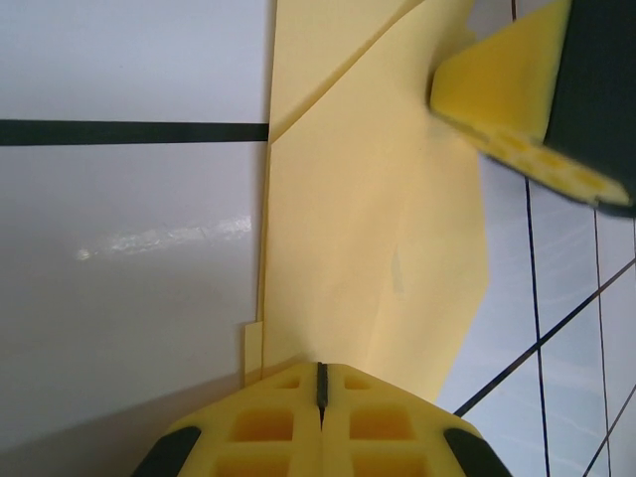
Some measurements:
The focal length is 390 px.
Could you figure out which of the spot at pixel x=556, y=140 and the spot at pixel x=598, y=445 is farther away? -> the spot at pixel x=598, y=445
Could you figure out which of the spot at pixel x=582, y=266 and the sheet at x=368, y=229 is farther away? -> the spot at pixel x=582, y=266
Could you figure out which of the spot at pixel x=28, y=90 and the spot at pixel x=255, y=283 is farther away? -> the spot at pixel x=255, y=283
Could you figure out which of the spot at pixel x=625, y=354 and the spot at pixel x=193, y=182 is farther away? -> the spot at pixel x=625, y=354
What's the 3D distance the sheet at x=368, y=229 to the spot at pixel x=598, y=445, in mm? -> 258 mm
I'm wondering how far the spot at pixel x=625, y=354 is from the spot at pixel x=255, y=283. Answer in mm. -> 331 mm
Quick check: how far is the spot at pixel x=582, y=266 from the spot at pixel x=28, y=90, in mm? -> 267 mm
